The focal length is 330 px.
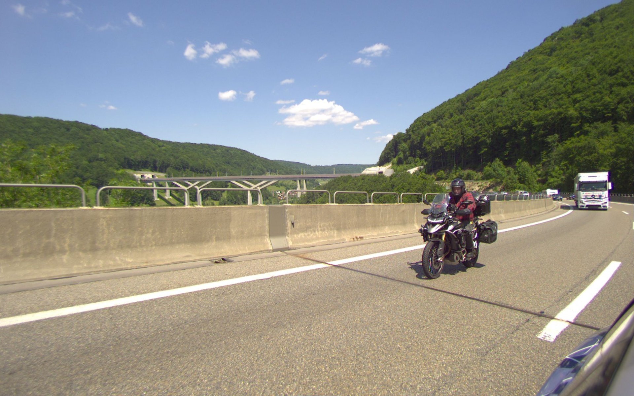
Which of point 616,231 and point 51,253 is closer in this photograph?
point 51,253

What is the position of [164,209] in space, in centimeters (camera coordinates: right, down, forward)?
(-312, 30, 690)

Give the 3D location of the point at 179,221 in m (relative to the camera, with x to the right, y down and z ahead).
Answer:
(-2.90, 0.57, 7.13)

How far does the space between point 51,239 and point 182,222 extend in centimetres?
224

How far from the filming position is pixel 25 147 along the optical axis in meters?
15.0

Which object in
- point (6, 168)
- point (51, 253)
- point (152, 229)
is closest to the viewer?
point (51, 253)

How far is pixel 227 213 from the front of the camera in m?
7.83

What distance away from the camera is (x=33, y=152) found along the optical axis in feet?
55.8

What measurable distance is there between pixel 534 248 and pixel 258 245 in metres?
7.55

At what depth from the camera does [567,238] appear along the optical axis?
36.5 feet

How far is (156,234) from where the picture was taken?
683 cm

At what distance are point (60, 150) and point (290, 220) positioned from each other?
50.7ft

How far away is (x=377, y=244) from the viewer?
959cm

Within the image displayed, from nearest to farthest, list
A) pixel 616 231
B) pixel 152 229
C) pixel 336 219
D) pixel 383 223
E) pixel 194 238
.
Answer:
pixel 152 229, pixel 194 238, pixel 336 219, pixel 383 223, pixel 616 231

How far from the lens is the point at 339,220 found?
10296 millimetres

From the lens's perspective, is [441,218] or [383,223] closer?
[441,218]

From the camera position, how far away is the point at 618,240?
10764 mm

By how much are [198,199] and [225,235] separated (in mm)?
1024

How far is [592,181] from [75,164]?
1892 inches

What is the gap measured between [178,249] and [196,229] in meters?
0.58

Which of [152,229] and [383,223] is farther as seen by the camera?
[383,223]

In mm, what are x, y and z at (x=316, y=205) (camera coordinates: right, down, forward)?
(122, 327, 9696)

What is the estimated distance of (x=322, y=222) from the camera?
386 inches
